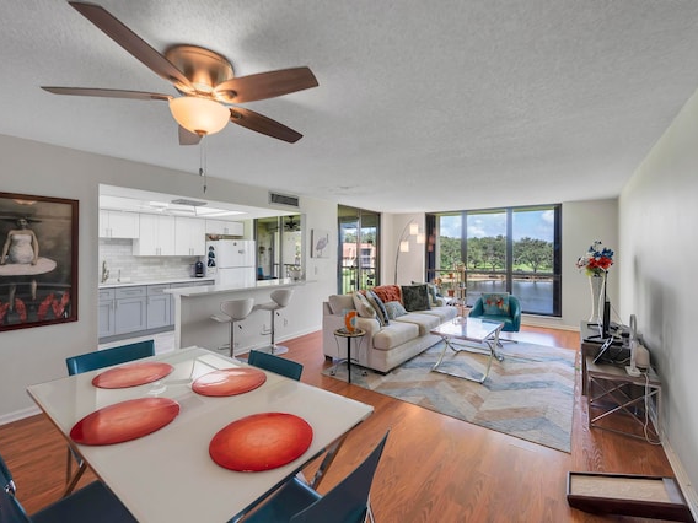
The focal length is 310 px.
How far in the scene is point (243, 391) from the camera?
1.56m

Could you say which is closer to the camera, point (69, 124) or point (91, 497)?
point (91, 497)

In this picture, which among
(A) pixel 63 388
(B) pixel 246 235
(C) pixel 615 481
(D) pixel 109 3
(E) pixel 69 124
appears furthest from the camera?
(B) pixel 246 235

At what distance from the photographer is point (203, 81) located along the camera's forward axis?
1.55 metres

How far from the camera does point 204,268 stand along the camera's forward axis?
20.9ft

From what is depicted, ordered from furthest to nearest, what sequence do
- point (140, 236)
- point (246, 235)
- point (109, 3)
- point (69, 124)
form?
point (246, 235), point (140, 236), point (69, 124), point (109, 3)

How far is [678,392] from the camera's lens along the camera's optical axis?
2.10 metres

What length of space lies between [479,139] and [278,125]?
1.79 meters

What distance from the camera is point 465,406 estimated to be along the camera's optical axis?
9.65 ft

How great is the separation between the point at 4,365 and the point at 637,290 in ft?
20.2

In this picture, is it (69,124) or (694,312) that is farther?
(69,124)

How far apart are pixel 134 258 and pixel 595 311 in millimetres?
7055

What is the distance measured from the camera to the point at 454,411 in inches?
113

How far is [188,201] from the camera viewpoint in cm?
423

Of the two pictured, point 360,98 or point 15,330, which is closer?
point 360,98

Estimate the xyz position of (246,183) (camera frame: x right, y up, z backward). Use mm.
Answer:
(-1448, 1099, -4391)

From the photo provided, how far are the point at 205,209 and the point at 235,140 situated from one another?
319 centimetres

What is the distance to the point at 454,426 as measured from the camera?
264cm

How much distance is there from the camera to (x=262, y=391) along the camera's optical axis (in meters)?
1.58

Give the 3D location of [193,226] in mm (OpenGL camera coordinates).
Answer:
(-3081, 692, -6159)

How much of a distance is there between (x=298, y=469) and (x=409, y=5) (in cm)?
174

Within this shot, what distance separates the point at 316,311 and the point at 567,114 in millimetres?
4639

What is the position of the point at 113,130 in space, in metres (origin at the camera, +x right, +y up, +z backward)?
(-1.88, 1.05, -2.48)
